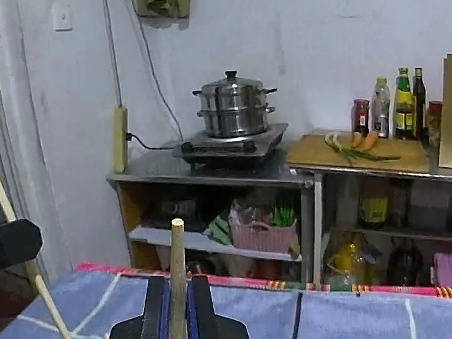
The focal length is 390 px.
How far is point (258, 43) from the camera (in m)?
1.484
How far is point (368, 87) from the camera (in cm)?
131.6
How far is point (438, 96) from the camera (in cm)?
118.0
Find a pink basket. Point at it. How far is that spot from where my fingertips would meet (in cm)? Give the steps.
Where the fingertips would meet: pixel (176, 298), depth ≈ 12.9 cm
Pink basket: pixel (247, 235), depth ≈ 127.3 cm
Ahead = object depth - fingertip depth = 127.3 - 12.9 = 114.4 cm
Right of the fingertips ≈ 24.5 cm
Down from the fingertips ≈ 11.2 cm
Distance = √(ahead² + right² + down²) = √(114.4² + 24.5² + 11.2²) = 117.5 cm
